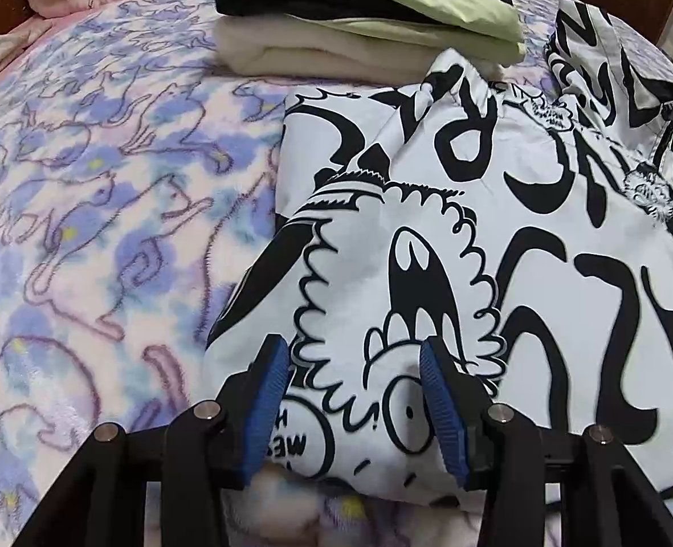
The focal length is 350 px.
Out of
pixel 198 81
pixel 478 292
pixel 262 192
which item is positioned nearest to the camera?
pixel 478 292

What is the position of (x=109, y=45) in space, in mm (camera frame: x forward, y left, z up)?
(327, 315, 303)

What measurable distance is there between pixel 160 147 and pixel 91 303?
12.6cm

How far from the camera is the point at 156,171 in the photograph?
20.9 cm

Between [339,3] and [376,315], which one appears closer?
[376,315]

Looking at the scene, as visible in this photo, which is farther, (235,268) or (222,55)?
(222,55)

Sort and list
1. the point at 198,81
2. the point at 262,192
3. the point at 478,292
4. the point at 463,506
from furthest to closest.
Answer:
1. the point at 198,81
2. the point at 262,192
3. the point at 478,292
4. the point at 463,506

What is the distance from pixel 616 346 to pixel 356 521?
14.9 centimetres

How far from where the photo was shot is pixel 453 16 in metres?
0.198

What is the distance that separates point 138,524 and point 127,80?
1.245 ft

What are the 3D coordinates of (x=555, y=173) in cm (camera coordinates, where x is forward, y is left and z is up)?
(18.5, -13.9, 6.2)

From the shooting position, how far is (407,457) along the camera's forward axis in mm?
106

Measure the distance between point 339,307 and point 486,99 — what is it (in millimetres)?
192

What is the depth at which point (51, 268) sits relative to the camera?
0.162 metres

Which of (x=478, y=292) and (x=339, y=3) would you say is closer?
(x=478, y=292)

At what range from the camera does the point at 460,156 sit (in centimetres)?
18.6

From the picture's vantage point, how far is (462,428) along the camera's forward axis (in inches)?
2.91

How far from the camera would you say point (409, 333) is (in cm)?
13.5

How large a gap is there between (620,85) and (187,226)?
41.4 centimetres

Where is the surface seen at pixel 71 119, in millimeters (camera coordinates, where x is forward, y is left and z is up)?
(239, 255, 141)

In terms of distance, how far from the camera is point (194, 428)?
0.237ft

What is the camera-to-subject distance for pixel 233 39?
252 mm

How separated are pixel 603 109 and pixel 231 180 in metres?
0.353
